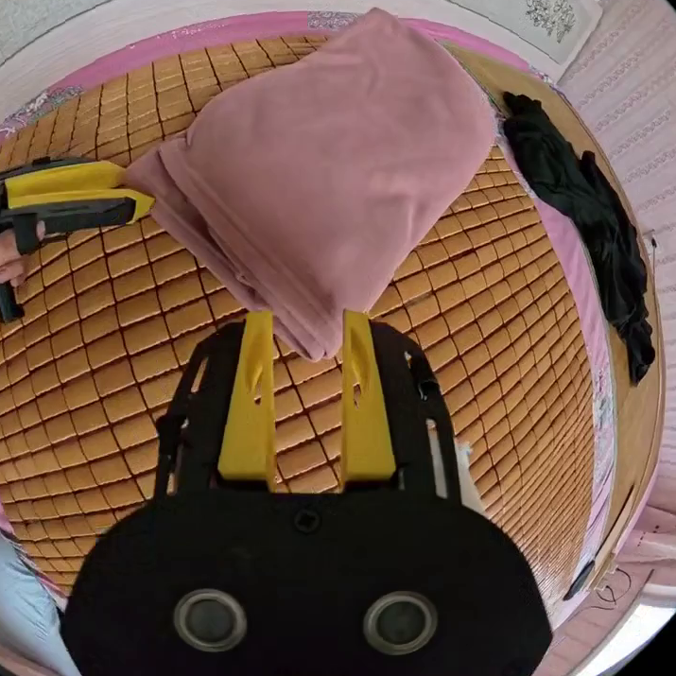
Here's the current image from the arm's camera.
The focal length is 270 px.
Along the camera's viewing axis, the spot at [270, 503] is 5.0 centimetres out.
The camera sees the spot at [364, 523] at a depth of 4.8 centimetres.
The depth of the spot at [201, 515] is 4.5 centimetres.
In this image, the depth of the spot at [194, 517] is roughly 4.4 centimetres.
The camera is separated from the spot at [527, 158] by 25.0 centimetres.
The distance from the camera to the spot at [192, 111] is 15.7 centimetres.
